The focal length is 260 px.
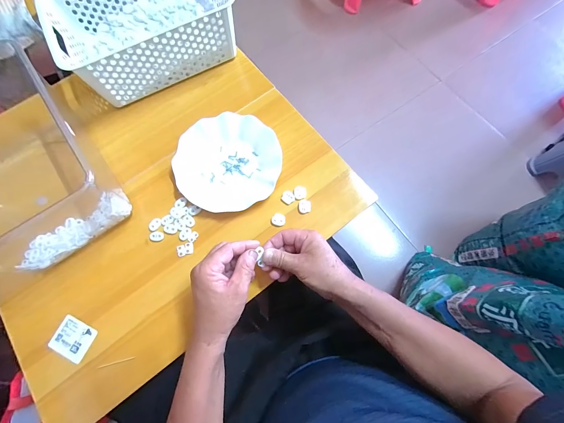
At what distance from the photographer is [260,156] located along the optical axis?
0.464 meters

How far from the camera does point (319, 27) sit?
1.287 meters

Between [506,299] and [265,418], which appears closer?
[265,418]

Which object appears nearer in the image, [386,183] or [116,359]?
[116,359]

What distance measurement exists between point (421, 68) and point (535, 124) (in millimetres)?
519

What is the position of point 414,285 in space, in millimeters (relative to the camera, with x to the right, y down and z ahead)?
(388, 217, 751)

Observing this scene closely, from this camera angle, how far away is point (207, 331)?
0.299 metres

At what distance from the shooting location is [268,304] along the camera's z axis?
522 millimetres

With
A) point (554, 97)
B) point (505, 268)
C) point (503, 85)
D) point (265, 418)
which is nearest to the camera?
point (265, 418)

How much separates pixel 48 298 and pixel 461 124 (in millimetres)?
1377

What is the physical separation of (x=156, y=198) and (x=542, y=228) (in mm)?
903

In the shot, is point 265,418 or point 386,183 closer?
point 265,418

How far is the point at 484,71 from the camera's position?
4.018 ft

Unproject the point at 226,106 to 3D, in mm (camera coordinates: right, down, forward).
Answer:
(-109, -206, 504)

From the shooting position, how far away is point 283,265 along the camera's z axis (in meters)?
0.351

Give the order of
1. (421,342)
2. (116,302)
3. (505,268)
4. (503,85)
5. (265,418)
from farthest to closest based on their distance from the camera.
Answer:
(503,85) → (505,268) → (116,302) → (265,418) → (421,342)

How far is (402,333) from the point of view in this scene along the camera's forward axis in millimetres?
321

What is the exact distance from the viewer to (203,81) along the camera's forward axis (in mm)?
524

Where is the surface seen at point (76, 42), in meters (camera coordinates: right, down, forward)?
(-0.398, -0.328, 0.498)

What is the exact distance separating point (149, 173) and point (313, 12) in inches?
51.23

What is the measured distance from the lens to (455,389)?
0.998 ft

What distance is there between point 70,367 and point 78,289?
0.365ft

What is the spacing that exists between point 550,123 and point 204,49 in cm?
138.3
